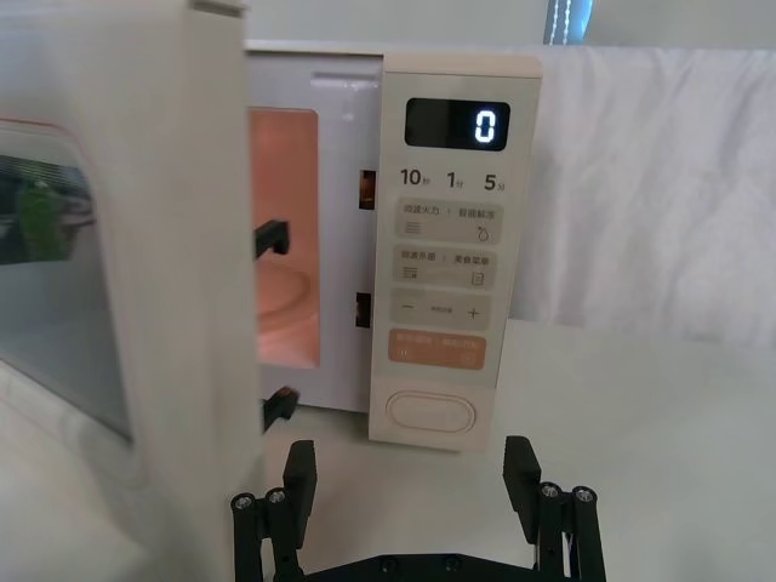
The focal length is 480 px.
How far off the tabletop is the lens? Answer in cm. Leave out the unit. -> 22.9
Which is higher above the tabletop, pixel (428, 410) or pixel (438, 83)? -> pixel (438, 83)
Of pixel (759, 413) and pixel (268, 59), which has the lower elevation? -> pixel (759, 413)
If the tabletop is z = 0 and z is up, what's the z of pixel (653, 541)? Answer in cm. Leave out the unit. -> 0.0
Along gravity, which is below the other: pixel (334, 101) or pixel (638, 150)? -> pixel (638, 150)
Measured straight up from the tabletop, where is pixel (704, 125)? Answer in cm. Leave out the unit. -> 21.7
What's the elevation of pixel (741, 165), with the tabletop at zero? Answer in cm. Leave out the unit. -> 17.9
